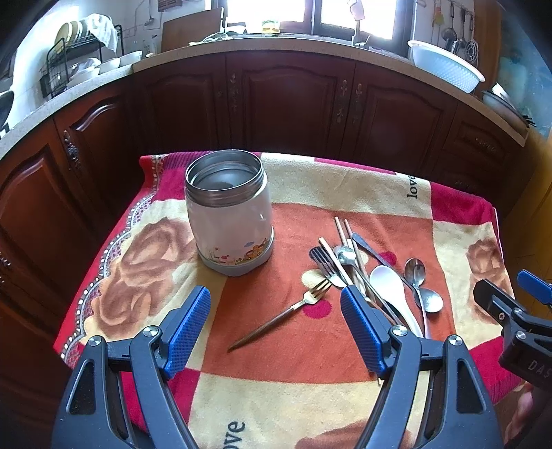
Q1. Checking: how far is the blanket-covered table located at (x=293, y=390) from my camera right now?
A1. 6.9 inches

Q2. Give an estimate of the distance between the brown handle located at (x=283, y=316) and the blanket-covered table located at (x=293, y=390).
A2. 3.5 inches

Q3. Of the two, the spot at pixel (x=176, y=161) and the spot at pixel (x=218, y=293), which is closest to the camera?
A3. The spot at pixel (x=218, y=293)

